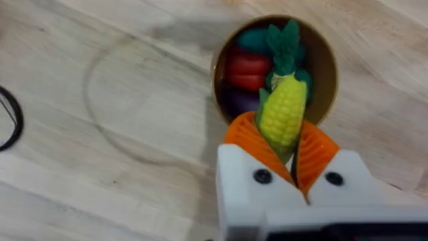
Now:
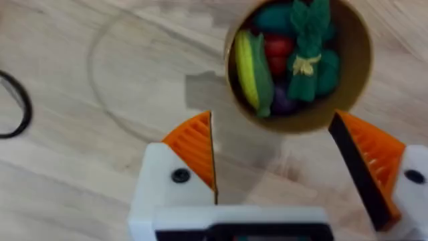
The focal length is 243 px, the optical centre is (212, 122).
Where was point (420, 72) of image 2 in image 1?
[383, 92]
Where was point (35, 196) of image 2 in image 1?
[18, 211]
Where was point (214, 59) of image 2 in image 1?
[201, 77]
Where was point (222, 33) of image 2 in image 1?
[208, 54]
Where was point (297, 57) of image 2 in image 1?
[274, 74]
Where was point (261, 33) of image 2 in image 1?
[242, 53]
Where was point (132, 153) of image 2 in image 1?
[120, 166]
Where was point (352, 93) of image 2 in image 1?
[323, 106]
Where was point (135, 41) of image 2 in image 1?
[128, 60]
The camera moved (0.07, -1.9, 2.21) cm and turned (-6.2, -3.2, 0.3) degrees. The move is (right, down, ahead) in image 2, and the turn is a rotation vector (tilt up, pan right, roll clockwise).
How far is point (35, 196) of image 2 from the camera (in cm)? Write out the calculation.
Same point in image 1: (18, 211)
Lens distortion: small
Without the rotation = (18, 211) rotated by (6.2, 3.2, -0.3) degrees = (45, 180)
Shift in y = 180 − 196 = -16 px
Pixels from centre = 180 − 122 = 58 px
Depth = (focal length × move down − pixels from centre × move ahead) ÷ shift = (243 × (-1.9) − 58 × 2.21) ÷ (-16) = (-461.7 − 128.18) ÷ (-16) = -589.88 ÷ (-16) = 36.9 cm
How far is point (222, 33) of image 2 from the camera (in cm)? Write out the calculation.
Same point in image 1: (208, 54)
Lens distortion: small
Without the rotation = (208, 54) rotated by (6.2, 3.2, -0.3) degrees = (221, 25)
Shift in y = 25 − 33 = -8 px, too small to triangulate
Depth ≈ 32.3 cm
